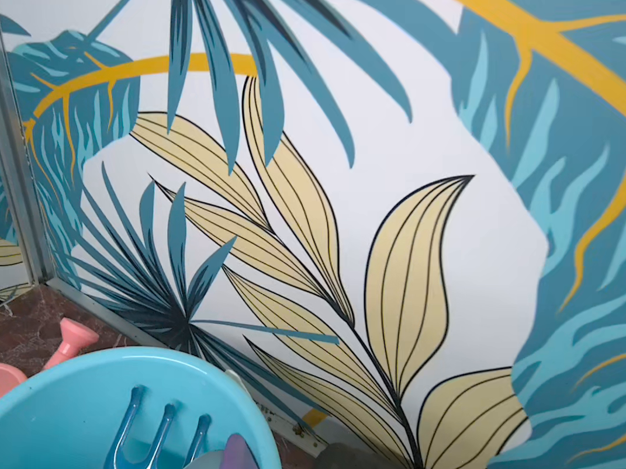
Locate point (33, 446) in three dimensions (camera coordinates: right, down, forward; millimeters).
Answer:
(-184, 130, 227)

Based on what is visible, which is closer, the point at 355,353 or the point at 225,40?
the point at 225,40

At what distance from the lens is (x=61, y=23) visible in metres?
0.382

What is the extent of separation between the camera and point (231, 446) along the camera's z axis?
0.215 metres

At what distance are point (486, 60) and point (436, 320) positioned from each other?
0.556ft

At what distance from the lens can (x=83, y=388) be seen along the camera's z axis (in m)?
0.234

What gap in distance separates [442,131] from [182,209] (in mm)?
254

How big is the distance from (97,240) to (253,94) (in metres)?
0.309

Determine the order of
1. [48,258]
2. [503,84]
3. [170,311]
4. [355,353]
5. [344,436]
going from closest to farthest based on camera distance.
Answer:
[503,84], [355,353], [344,436], [170,311], [48,258]

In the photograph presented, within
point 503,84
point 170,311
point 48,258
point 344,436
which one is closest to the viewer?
point 503,84

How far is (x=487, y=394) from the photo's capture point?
1.049 ft

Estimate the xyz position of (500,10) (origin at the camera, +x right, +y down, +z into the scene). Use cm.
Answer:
(9.7, -10.9, 23.5)

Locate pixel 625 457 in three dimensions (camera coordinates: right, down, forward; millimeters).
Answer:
(215, 146, 290)

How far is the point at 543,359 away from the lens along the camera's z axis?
291 mm

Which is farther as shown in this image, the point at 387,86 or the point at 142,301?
the point at 142,301

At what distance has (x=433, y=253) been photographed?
0.979ft

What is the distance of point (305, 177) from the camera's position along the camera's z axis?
0.323 m

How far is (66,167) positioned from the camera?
0.459 metres

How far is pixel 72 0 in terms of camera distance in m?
0.365

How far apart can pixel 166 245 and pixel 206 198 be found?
0.302 feet

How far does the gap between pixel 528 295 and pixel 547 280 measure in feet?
0.049

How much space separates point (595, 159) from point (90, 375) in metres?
0.319

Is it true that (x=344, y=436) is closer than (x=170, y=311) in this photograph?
Yes
